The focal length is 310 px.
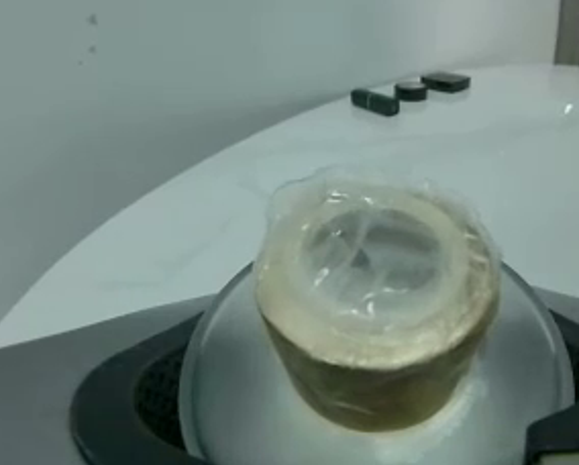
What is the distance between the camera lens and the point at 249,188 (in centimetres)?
24.5

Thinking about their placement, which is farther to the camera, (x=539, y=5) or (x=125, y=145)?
(x=539, y=5)

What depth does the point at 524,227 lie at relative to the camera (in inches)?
6.34

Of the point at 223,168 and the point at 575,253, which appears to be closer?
the point at 575,253

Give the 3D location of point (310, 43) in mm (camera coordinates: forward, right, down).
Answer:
(353, 20, -244)

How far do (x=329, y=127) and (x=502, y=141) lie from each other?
19.0 centimetres

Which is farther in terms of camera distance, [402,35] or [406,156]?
[402,35]

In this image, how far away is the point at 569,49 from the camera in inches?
35.98

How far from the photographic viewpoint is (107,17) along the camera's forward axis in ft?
0.766

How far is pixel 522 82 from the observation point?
417 mm

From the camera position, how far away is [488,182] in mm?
203

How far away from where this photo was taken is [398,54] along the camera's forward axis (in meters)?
0.440

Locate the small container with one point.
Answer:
(376, 317)

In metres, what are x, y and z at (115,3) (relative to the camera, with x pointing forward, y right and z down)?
(0.230, -0.178, -0.198)

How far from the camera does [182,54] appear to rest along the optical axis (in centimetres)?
28.7

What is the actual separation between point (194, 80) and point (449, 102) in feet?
1.095

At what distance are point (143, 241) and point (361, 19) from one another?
0.406 metres

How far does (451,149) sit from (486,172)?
4.9 cm
